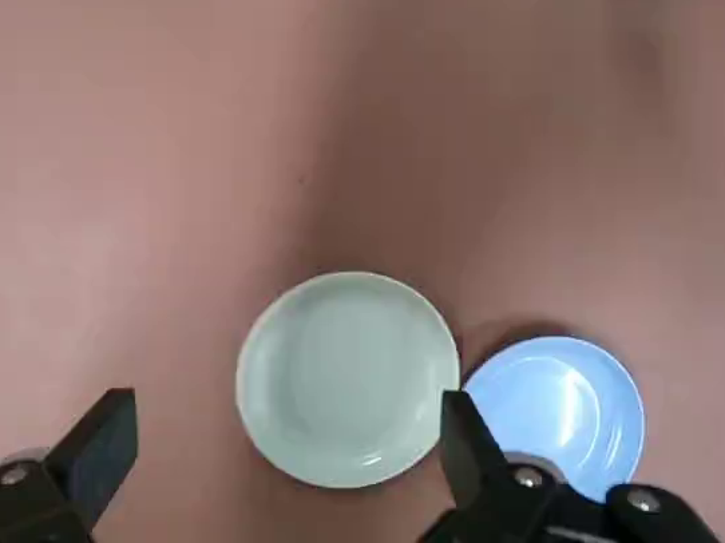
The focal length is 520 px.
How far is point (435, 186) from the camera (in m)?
0.487
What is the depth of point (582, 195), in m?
0.501
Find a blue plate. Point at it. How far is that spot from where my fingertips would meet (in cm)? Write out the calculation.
Where the fingertips would meet: at (291, 397), depth ≈ 15.6 cm
Blue plate: at (555, 399), depth ≈ 50.4 cm
Ahead = object depth - fingertip depth = 50.4 - 15.6 = 34.8 cm
Right of the fingertips ≈ 23.9 cm
Down from the fingertips ≈ 11.5 cm
Distance = √(ahead² + right² + down²) = √(34.8² + 23.9² + 11.5²) = 43.8 cm
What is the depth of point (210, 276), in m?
0.473
